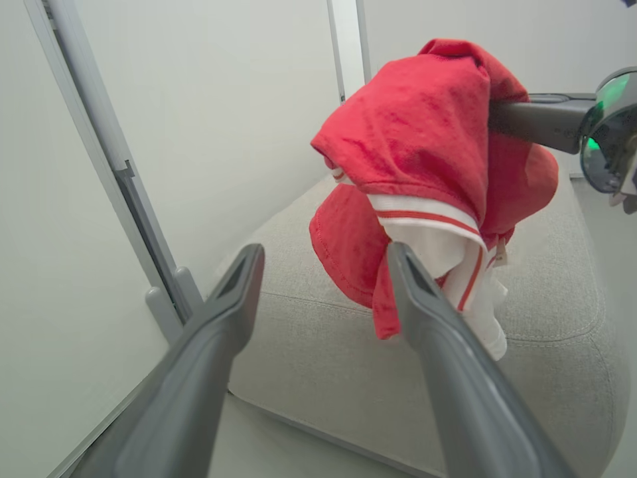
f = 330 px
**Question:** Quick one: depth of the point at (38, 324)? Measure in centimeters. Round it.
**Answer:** 53 centimeters

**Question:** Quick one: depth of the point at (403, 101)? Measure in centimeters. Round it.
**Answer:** 15 centimeters

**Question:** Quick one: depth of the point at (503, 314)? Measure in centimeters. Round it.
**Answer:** 31 centimeters

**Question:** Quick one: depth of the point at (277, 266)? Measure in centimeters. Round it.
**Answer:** 47 centimeters

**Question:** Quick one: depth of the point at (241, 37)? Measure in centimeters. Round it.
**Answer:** 87 centimeters

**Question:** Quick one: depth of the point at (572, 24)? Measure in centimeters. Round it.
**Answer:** 93 centimeters

